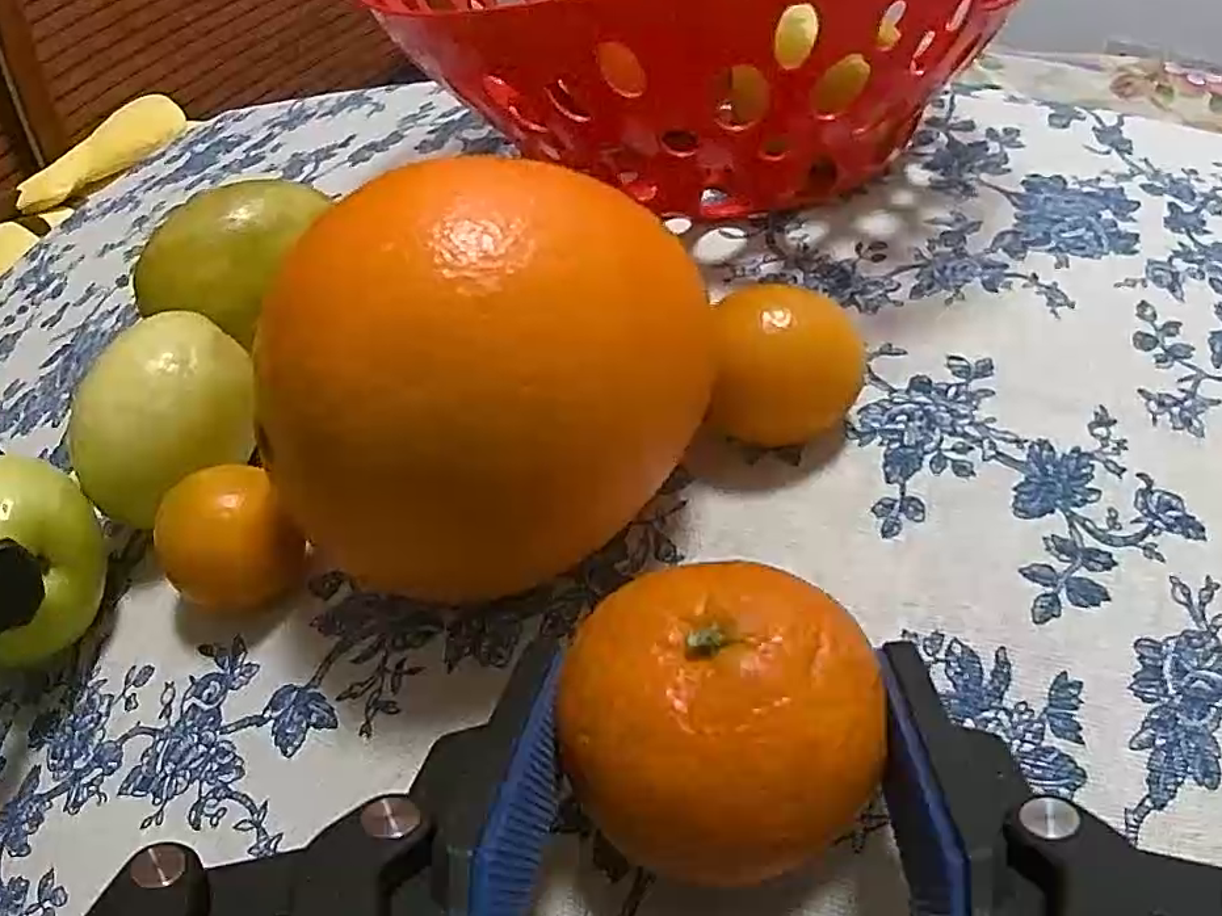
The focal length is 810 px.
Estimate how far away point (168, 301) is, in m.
0.18
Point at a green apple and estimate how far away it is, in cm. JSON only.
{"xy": [51, 505], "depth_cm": 13.3}
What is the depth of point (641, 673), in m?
0.10
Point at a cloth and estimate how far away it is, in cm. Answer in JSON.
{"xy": [1167, 477], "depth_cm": 16.5}
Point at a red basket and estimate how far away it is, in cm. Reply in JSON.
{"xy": [663, 91], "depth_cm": 18.3}
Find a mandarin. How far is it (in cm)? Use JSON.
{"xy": [722, 701], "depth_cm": 9.2}
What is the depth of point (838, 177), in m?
0.24
